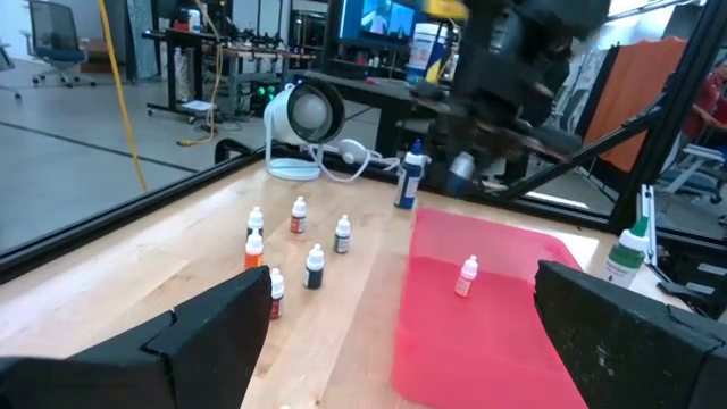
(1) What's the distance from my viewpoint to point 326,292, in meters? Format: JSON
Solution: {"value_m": 0.383}
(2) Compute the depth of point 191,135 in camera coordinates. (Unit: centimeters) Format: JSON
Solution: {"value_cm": 313.2}
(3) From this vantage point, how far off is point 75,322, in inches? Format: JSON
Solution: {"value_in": 11.4}
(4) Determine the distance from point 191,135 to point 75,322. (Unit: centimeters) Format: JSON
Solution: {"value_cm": 319.1}
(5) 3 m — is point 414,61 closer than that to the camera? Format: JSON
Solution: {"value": true}
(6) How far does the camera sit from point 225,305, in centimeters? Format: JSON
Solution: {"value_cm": 7.8}
